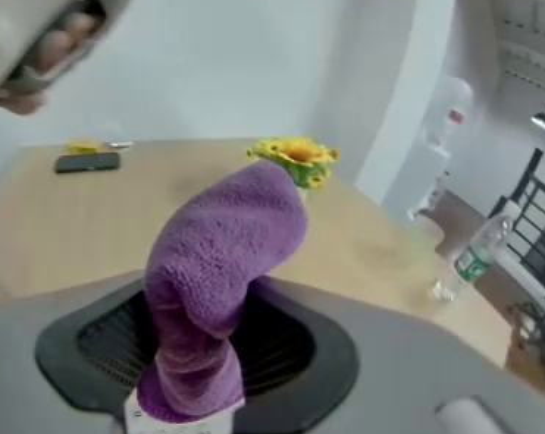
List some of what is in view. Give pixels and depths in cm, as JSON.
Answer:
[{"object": "bunched purple cloth", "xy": [222, 251], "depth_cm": 8.8}]

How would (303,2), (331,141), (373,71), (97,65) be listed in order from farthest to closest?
(331,141) → (373,71) → (303,2) → (97,65)

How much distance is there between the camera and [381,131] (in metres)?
0.967

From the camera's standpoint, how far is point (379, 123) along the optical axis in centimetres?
94.1

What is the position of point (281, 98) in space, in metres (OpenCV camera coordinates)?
(0.056, -0.470, 0.836)

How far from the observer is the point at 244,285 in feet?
0.306

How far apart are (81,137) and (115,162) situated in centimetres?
19.6

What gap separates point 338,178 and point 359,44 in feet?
2.176

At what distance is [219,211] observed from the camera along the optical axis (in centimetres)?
9.2

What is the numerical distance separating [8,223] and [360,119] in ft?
4.151

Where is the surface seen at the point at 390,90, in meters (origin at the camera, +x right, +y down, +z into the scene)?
(0.534, -0.502, 0.855)

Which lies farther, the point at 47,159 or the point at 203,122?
the point at 203,122

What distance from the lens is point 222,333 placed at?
0.299 feet

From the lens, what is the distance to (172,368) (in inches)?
3.91

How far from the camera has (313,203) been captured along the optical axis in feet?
2.007

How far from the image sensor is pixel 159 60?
479 mm

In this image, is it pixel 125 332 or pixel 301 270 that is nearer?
pixel 125 332

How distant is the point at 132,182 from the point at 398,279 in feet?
2.056
